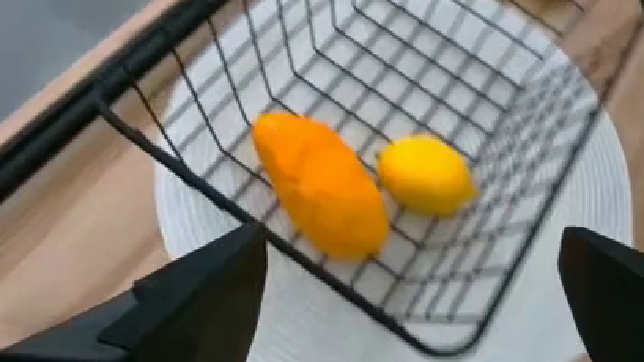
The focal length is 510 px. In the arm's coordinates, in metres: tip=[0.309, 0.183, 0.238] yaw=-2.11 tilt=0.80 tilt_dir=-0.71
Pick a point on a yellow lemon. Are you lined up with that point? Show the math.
Yellow lemon: pixel (425, 173)
Spot straight below the gripper: (328, 348)
Offset right in the picture ≈ 0.056 m
Offset up in the picture ≈ 0.107 m
Picture right, in the arm's axes = (cos(yaw), sin(yaw)) = (cos(-2.11), sin(-2.11)) = (-0.513, -0.858)
Picture up, in the arm's axes = (-sin(yaw), cos(yaw)) = (0.858, -0.513)
Move = offset right × picture right + offset up × picture up = 0.056 × (-0.513, -0.858) + 0.107 × (0.858, -0.513) = (0.063, -0.103) m
Target = tip + move = (0.309, 0.183) + (0.063, -0.103) = (0.372, 0.080) m
Length of the move = √(0.063² + (-0.103)²) = 0.121 m
Lined up (within 0.02 m)? 0.121 ≥ 0.02, so no
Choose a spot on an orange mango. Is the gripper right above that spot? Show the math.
Orange mango: pixel (323, 181)
Spot straight below the gripper: (328, 348)
Offset right in the picture ≈ -0.012 m
Offset up in the picture ≈ 0.093 m
Picture right, in the arm's axes = (cos(yaw), sin(yaw)) = (cos(-2.11), sin(-2.11)) = (-0.513, -0.858)
Picture up, in the arm's axes = (-sin(yaw), cos(yaw)) = (0.858, -0.513)
Move = offset right × picture right + offset up × picture up = -0.012 × (-0.513, -0.858) + 0.093 × (0.858, -0.513) = (0.086, -0.037) m
Target = tip + move = (0.309, 0.183) + (0.086, -0.037) = (0.395, 0.146) m
Length of the move = √(0.086² + (-0.037)²) = 0.094 m
Lined up (within 0.02 m)? 0.094 ≥ 0.02, so no
